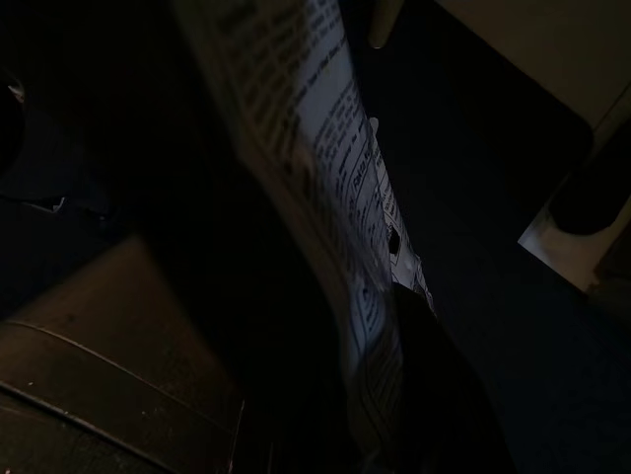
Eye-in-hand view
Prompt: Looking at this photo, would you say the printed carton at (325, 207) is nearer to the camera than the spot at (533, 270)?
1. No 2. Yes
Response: 2. Yes

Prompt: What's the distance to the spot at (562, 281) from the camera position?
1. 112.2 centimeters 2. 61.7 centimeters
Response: 2. 61.7 centimeters

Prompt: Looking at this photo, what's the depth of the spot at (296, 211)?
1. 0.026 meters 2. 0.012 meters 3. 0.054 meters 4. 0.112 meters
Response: 3. 0.054 meters

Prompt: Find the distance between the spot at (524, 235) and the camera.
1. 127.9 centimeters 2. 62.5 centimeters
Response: 2. 62.5 centimeters

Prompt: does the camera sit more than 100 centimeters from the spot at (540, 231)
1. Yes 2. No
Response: 2. No

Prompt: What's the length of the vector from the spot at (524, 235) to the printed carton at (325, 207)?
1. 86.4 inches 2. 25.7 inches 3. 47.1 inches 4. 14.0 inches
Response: 2. 25.7 inches

